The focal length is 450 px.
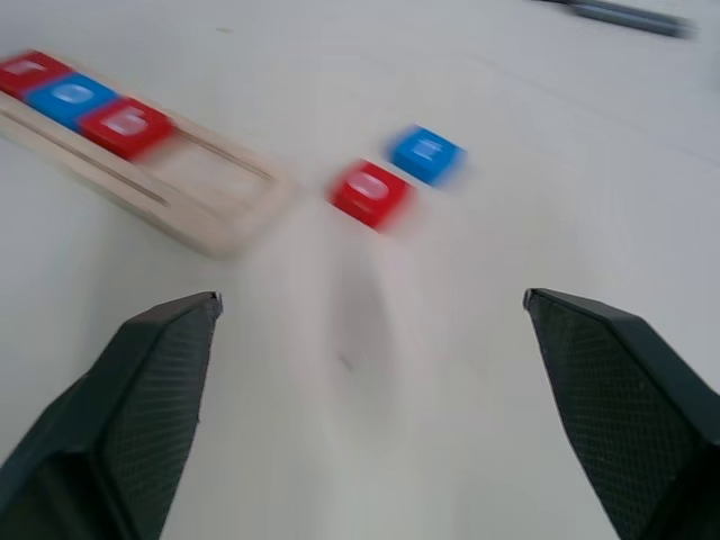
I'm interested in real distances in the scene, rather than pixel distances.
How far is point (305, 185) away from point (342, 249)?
45 mm

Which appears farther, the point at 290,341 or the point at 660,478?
the point at 290,341

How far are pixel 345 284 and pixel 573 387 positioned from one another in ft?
0.405

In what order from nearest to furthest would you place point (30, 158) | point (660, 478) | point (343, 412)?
point (660, 478) → point (343, 412) → point (30, 158)

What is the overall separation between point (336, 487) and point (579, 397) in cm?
9.3

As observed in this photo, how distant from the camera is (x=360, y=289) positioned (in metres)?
0.196

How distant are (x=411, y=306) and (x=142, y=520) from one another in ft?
0.462

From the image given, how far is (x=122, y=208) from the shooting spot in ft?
0.684

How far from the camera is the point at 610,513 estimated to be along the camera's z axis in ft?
0.235

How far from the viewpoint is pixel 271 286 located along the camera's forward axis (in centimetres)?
19.3

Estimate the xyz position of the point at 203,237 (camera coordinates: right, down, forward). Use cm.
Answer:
(-6.7, -1.4, 19.7)

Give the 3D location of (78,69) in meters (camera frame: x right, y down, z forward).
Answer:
(-0.165, -0.120, 0.261)

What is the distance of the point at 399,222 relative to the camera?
8.78 inches

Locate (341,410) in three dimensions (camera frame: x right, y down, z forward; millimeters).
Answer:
(-5, 51, 162)

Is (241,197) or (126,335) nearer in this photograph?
(126,335)

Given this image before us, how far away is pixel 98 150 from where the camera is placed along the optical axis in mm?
216

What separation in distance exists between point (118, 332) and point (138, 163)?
0.559ft

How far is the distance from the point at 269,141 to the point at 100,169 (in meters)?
0.087

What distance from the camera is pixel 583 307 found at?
82 millimetres

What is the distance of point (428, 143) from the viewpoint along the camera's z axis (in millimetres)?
246

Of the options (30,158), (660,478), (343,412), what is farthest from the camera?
(30,158)

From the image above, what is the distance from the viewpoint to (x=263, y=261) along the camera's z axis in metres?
0.200

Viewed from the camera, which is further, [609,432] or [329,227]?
[329,227]
